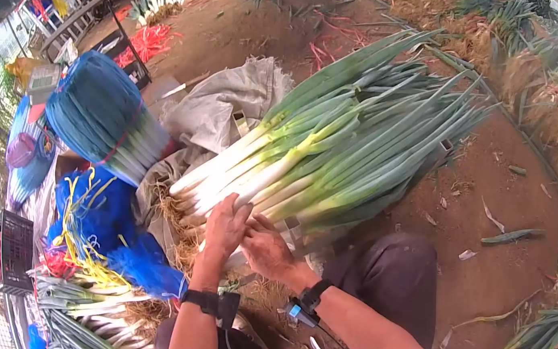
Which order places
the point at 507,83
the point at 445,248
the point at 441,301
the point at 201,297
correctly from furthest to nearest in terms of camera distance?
the point at 507,83 > the point at 445,248 > the point at 441,301 > the point at 201,297

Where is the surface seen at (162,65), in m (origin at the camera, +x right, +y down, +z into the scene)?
(-0.785, -0.714, 1.394)

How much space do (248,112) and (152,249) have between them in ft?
2.16

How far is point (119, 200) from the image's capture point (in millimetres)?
864

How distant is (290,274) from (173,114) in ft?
2.92

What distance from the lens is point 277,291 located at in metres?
0.78

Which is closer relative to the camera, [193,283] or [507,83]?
[193,283]

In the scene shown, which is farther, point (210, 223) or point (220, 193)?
point (220, 193)

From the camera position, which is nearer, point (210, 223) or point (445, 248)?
point (210, 223)

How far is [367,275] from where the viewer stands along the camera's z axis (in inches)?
16.65

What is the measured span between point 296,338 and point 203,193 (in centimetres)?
54.4

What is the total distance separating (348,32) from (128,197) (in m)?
1.53

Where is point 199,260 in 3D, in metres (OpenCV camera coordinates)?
(-0.139, 0.145, 0.391)

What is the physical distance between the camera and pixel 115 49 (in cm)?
91.4

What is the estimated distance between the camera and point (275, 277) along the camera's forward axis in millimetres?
427

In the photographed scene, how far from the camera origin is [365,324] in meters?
0.32

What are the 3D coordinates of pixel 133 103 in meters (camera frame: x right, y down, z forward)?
(-0.485, -0.235, 0.697)

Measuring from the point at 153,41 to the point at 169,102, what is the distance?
3.074 ft

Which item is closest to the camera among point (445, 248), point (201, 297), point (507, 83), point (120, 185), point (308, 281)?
point (201, 297)

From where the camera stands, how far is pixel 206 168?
60.3 centimetres

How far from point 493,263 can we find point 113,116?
1.49 m

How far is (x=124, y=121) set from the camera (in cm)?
68.2

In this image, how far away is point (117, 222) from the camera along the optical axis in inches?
32.29
